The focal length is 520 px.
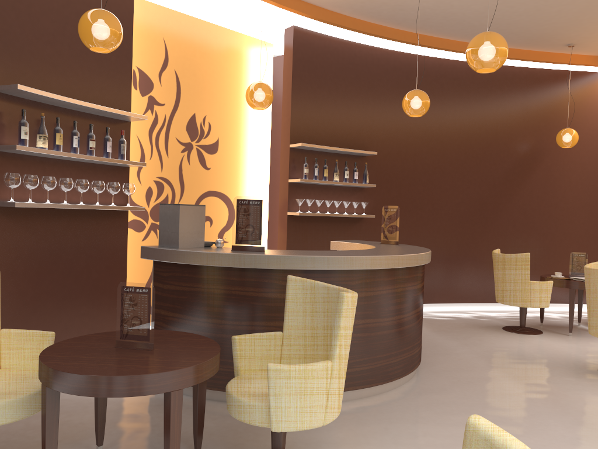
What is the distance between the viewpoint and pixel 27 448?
2.97m

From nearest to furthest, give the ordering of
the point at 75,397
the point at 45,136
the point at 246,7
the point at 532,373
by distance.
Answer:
the point at 75,397
the point at 45,136
the point at 532,373
the point at 246,7

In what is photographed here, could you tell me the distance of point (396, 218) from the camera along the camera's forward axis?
18.0 ft

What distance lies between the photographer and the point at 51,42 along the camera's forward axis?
14.2 feet

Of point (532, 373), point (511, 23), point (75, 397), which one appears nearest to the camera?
point (75, 397)

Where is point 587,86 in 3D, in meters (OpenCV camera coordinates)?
(4.58, -2.18, 8.22)

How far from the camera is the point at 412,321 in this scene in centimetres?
433

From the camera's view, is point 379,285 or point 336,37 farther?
point 336,37

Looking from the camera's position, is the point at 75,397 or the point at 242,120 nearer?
the point at 75,397

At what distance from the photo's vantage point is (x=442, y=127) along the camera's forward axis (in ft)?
25.6

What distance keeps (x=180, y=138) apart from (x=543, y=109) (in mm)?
5646

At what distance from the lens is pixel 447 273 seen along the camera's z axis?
7.91 meters

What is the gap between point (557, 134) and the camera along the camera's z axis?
7634 mm

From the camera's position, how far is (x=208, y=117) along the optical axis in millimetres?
6659

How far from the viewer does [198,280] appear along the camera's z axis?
3807mm

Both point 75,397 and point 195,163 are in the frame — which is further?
point 195,163

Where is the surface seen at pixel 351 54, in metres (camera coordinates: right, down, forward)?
(0.72, -2.35, 7.16)

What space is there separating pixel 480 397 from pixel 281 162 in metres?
3.84

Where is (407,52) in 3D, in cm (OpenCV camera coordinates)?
(159, -251, 758)

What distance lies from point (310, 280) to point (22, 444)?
1.93 meters

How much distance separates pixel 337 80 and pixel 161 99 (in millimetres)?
2389

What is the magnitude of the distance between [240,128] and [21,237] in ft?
11.5

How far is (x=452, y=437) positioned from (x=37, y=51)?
14.0 ft
